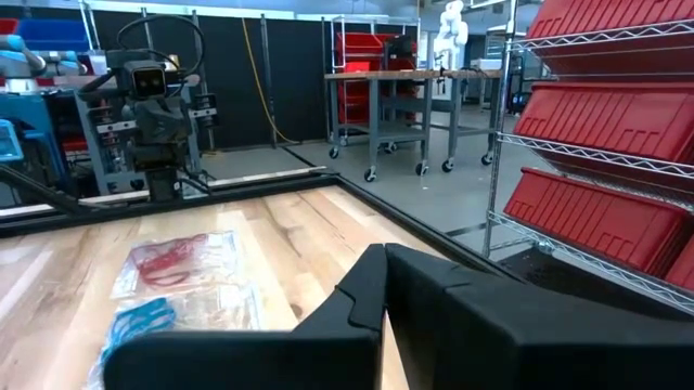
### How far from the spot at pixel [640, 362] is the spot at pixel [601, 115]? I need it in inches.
52.0 inches

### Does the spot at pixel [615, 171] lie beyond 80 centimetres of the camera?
Yes

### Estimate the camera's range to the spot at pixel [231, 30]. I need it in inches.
166.2 inches

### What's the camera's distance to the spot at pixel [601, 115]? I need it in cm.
108.5 centimetres

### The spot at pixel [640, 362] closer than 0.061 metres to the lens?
Yes

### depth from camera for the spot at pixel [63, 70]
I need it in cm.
281.1 centimetres

